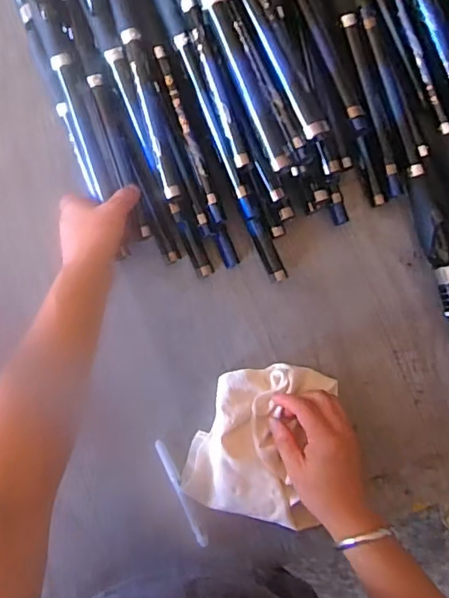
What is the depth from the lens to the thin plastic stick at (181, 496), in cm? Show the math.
Opposite edges: (157, 439), (205, 547)
Real size across the view ≈ 12.6 cm
Size in pixels = sqrt((205 - 157)^2 + (547 - 439)^2) = 118 px
Focal length ≈ 510 px
Distance = focal length * real size / size in pixels = 510 * 12.6 / 118 = 54.5 cm
